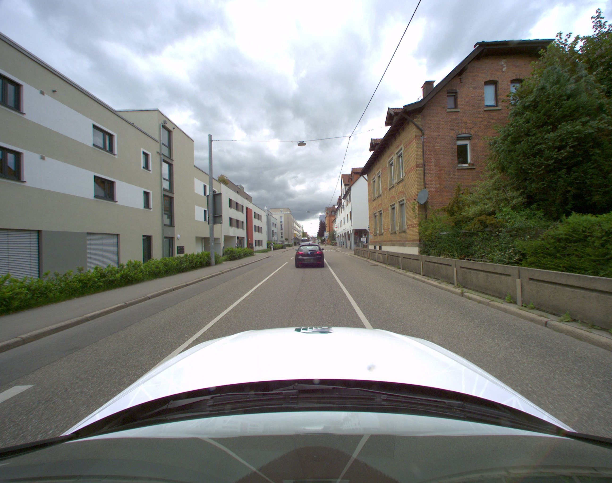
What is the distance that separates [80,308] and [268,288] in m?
4.72

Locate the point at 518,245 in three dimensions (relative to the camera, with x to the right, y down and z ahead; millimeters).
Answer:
(5833, 157, 6429)

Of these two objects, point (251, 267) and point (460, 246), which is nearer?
point (460, 246)

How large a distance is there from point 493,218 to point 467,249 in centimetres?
179

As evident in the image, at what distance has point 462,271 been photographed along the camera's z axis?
6614 mm

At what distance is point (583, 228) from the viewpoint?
5.10m

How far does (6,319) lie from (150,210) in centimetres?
1372

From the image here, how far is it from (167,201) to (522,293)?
77.2ft

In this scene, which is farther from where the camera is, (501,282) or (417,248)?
(417,248)

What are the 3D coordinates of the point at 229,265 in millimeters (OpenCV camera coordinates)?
(-5663, 1749, 16034)

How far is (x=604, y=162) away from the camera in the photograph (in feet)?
19.6

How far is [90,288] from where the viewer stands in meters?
7.59

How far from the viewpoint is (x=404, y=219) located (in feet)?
50.6

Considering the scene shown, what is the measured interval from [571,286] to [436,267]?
13.6 feet

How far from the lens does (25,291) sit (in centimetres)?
563

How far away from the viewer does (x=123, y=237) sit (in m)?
14.5

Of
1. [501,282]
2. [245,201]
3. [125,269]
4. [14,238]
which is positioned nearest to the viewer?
[501,282]

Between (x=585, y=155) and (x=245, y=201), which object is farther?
(x=245, y=201)

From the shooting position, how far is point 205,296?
22.9 feet

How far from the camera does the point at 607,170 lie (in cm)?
597

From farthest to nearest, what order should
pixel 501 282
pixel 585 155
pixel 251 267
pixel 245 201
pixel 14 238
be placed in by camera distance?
pixel 245 201 → pixel 251 267 → pixel 14 238 → pixel 585 155 → pixel 501 282

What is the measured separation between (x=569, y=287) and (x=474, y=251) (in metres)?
5.21

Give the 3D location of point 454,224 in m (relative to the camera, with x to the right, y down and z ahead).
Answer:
(6.10, -0.64, 9.68)
